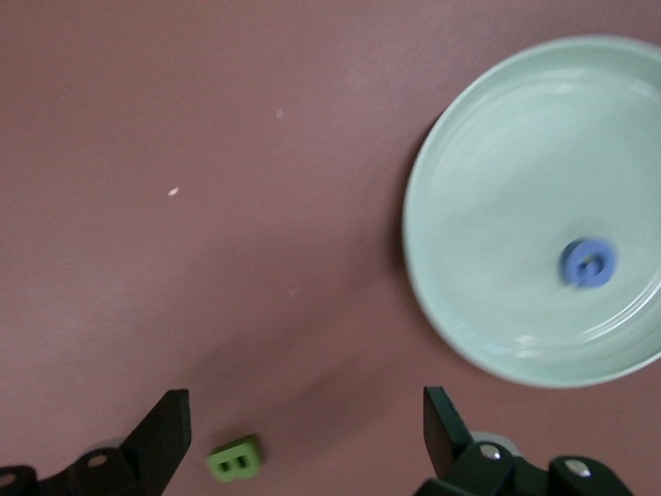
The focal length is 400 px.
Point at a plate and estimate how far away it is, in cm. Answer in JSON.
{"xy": [465, 185], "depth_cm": 24.5}
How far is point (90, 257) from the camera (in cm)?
25.4
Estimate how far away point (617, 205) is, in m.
0.248
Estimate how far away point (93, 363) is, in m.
0.264
